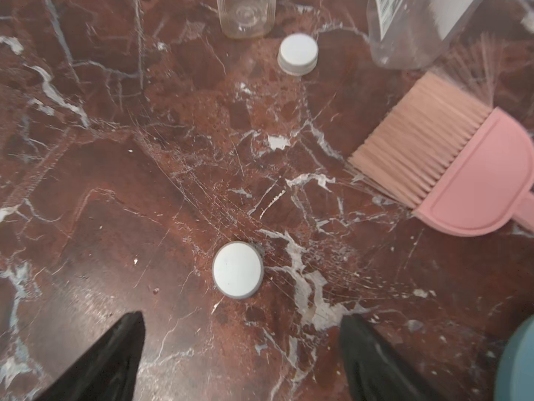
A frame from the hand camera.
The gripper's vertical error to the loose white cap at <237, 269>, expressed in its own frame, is 6 centimeters down.
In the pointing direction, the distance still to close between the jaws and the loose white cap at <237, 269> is 8 centimeters.
